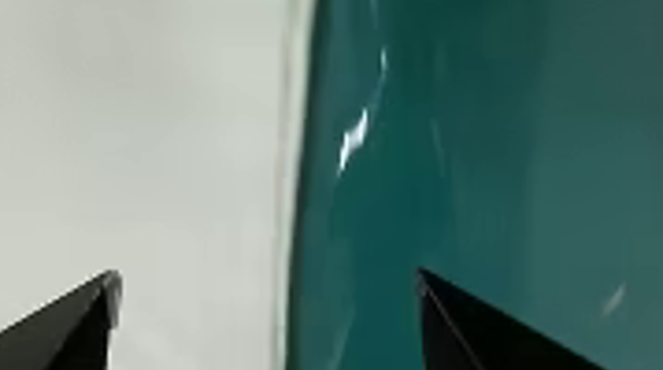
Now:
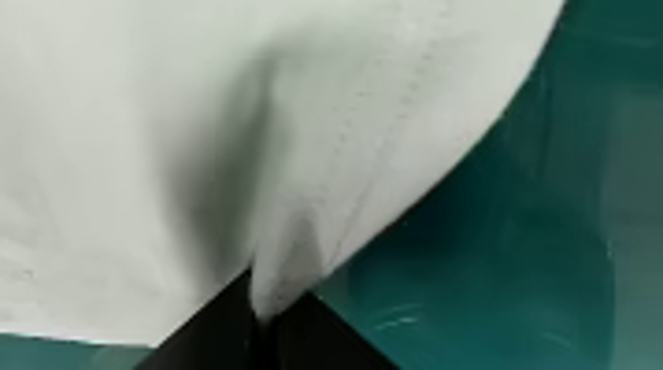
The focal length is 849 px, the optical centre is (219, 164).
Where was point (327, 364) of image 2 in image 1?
on the gripper
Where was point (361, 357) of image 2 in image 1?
on the gripper
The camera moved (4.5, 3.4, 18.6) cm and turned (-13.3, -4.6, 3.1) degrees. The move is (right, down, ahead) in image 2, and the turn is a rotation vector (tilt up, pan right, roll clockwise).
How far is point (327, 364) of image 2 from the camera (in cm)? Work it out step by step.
In image 1: it moves with the camera, so can't triangulate
Estimated depth ≈ 12.1 cm
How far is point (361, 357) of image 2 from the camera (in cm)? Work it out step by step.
In image 1: it moves with the camera, so can't triangulate
Estimated depth ≈ 12.3 cm
